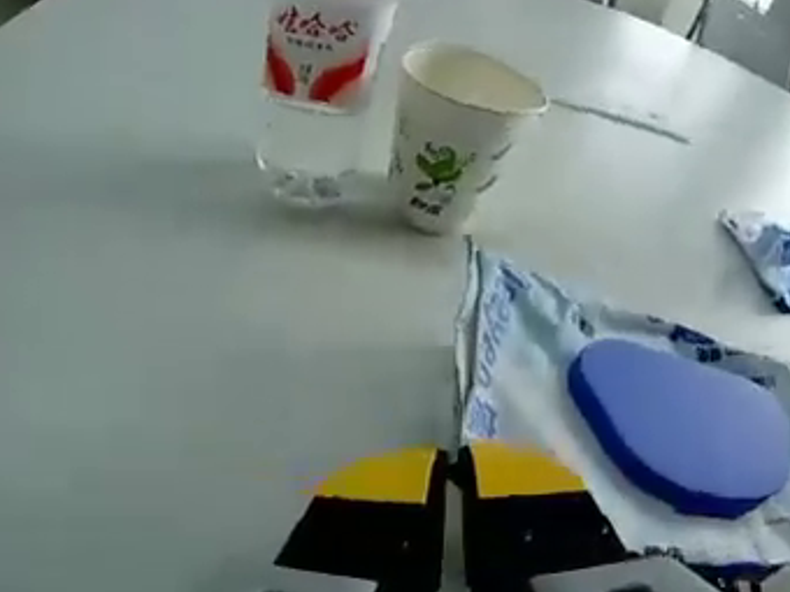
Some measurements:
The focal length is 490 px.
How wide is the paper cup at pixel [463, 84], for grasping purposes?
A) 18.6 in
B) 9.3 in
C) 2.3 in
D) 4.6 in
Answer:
C
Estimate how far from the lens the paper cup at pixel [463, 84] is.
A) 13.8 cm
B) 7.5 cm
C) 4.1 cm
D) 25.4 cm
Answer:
D
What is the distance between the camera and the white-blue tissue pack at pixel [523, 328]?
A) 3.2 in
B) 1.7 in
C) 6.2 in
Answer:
C
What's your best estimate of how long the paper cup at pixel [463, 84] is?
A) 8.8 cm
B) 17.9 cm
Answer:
A
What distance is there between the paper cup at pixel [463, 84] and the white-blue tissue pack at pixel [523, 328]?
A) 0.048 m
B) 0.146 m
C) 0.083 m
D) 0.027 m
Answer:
B
